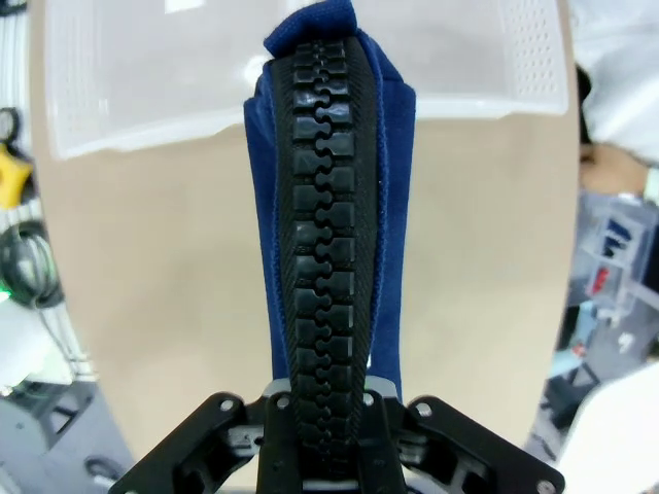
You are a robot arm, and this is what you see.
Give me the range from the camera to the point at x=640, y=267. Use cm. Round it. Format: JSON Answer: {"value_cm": 130}
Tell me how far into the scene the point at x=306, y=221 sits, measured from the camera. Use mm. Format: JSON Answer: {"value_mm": 73}
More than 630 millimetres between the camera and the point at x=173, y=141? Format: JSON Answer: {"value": false}
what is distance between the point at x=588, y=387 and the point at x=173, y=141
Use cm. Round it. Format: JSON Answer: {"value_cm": 158}
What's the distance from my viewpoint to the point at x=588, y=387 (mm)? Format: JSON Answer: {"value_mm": 1171}
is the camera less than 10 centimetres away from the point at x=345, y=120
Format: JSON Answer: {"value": true}
